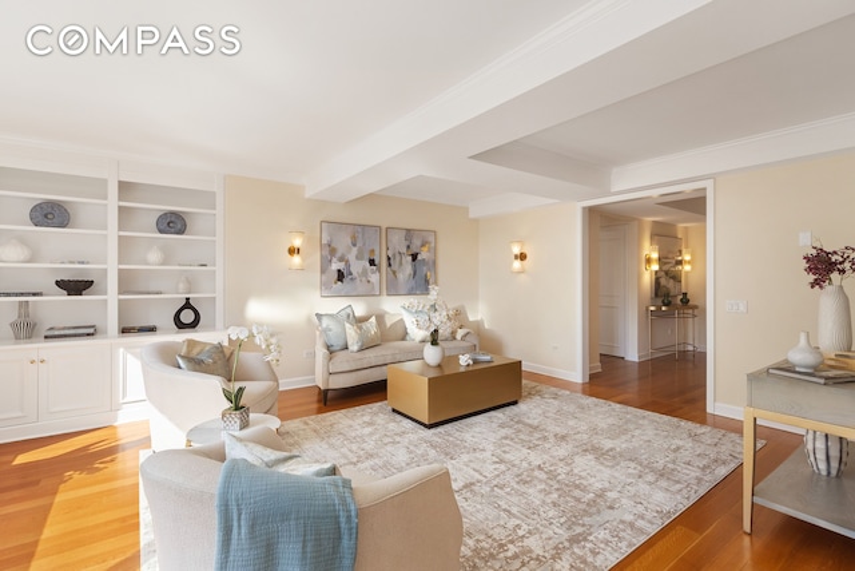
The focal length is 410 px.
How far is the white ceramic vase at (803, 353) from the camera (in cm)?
205.1
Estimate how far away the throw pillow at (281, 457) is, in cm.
125.7
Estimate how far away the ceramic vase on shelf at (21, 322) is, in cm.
372.1
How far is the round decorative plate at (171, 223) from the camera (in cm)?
442.0
